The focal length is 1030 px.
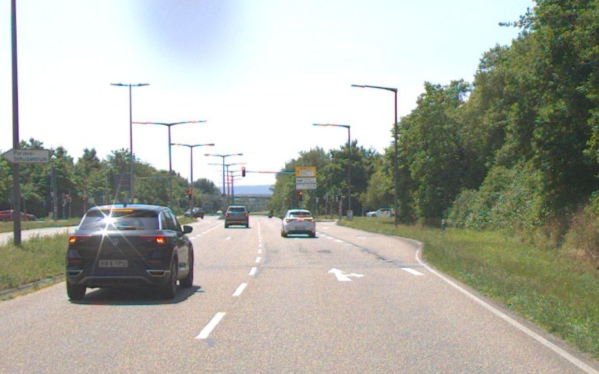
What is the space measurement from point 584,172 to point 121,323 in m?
29.9

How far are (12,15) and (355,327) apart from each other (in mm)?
24058

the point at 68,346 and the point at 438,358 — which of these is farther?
the point at 68,346

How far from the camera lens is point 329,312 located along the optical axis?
49.1 ft

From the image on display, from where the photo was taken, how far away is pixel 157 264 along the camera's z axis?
1654cm

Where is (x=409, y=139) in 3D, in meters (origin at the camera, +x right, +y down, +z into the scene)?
(8.44, -3.53, 79.23)

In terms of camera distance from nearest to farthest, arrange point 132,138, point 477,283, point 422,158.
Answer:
point 477,283 < point 132,138 < point 422,158

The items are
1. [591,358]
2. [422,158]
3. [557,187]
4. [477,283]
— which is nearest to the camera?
[591,358]

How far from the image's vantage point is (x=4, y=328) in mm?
13322

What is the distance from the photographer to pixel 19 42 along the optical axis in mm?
34183

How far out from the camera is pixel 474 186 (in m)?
73.9

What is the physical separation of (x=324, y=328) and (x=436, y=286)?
7365 millimetres

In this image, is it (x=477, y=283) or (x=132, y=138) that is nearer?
(x=477, y=283)

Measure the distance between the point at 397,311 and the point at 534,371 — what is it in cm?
577

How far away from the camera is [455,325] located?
524 inches

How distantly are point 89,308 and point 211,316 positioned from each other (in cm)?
234

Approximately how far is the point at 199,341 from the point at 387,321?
9.81 ft

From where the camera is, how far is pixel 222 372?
9.78m

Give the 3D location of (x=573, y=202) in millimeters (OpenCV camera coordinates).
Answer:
(10009, 565, 37242)

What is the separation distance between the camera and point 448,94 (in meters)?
77.4

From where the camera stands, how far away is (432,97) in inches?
3083

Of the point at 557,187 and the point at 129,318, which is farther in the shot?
the point at 557,187

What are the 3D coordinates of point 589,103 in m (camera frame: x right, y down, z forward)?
(7.03, -1.95, 24.68)
